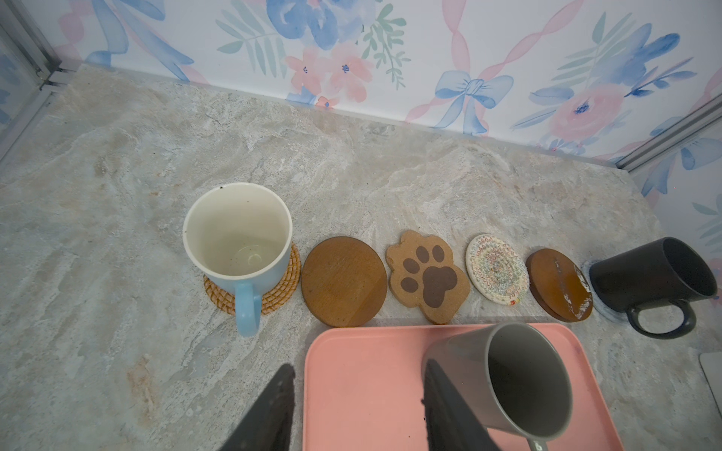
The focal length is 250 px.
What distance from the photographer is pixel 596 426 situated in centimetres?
31.8

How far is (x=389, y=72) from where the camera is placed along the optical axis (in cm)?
44.0

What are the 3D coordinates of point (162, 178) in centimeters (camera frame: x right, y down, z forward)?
(-25.0, -6.4, 32.7)

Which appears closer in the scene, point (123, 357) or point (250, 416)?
point (250, 416)

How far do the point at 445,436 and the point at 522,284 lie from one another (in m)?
0.386

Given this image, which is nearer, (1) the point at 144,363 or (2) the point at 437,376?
(2) the point at 437,376

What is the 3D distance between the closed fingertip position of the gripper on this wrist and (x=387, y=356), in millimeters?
221

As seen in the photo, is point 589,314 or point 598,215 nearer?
point 589,314

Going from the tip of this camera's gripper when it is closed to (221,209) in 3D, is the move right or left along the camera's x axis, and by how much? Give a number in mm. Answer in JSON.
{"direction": "left", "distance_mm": 121}

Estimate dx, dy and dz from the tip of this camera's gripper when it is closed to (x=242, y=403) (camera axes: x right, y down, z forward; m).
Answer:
(-0.109, 0.106, 0.153)

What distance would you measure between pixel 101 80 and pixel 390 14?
431 mm

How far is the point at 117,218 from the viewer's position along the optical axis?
29.3cm

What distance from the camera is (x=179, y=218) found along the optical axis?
31.1 centimetres

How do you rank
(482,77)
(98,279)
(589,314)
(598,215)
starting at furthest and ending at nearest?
(598,215)
(482,77)
(589,314)
(98,279)

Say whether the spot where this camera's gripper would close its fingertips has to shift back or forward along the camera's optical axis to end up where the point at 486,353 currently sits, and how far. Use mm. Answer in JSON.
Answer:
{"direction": "forward", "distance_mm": 110}

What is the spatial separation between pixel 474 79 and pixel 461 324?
15.72 inches

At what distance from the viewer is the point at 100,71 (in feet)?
1.234

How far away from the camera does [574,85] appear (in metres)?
0.479

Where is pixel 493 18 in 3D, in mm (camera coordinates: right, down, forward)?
(208, -301, 382)

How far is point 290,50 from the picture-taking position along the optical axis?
401 mm

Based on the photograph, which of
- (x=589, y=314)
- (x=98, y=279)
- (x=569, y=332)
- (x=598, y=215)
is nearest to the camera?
(x=98, y=279)

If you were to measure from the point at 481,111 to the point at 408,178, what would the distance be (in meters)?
0.234

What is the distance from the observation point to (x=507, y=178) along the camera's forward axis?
496mm

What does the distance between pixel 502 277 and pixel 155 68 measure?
2.064 ft

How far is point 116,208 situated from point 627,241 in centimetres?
84.3

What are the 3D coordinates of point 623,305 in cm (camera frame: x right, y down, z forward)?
(41.1, 10.5, 38.7)

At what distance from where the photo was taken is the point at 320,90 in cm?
45.7
